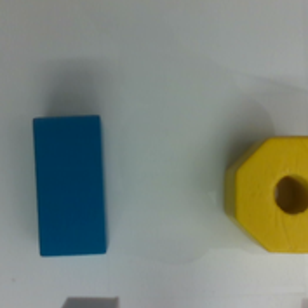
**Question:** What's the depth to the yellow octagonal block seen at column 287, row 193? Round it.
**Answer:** ~10 inches

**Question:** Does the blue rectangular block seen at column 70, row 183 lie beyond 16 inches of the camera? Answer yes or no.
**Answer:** no

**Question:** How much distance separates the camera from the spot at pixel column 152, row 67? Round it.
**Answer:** ~10 inches

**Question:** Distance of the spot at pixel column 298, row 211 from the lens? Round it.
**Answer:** ~9 inches

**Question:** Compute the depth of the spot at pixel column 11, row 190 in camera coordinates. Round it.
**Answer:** ~10 inches

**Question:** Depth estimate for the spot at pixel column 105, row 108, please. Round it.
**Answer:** ~10 inches

